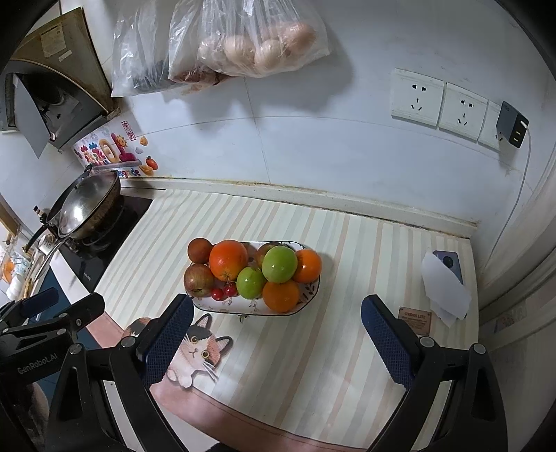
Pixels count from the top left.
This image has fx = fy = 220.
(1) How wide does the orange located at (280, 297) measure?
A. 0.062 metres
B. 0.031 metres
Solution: A
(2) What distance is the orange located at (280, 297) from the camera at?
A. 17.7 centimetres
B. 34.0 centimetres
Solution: B
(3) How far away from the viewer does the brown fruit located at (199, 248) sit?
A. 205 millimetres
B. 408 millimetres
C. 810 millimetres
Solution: B
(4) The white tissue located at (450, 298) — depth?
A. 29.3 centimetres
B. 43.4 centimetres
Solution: A
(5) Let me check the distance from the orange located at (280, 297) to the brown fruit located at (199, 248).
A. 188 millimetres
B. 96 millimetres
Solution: A
